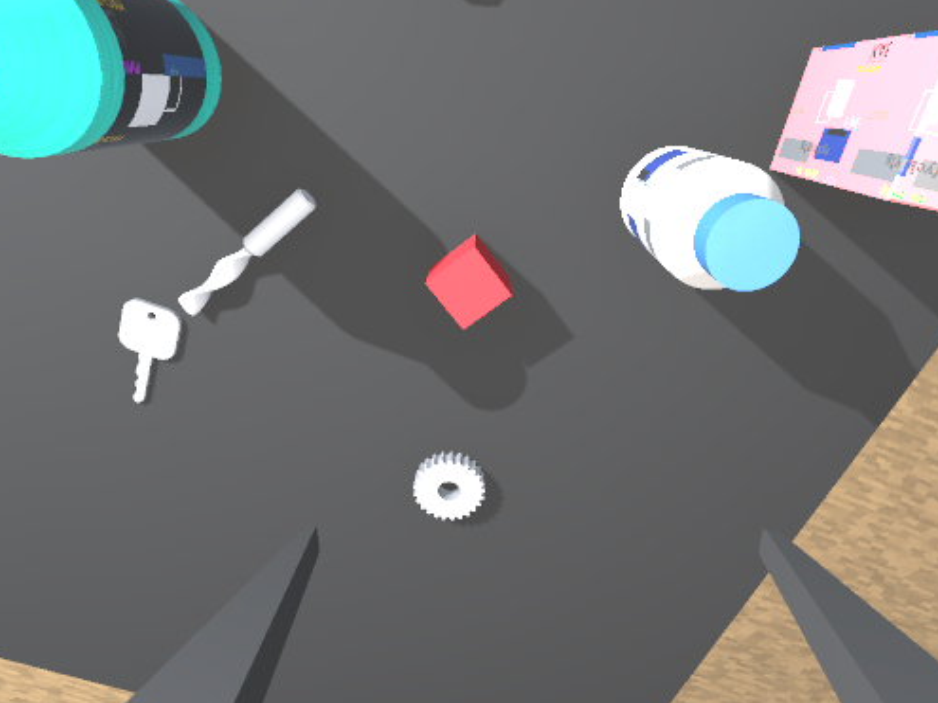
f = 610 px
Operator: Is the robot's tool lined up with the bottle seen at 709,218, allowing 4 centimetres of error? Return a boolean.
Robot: False
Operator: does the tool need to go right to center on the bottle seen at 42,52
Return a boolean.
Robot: False
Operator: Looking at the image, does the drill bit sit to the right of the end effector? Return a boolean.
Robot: False
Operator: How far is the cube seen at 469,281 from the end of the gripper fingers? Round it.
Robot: Estimated at 15 centimetres.
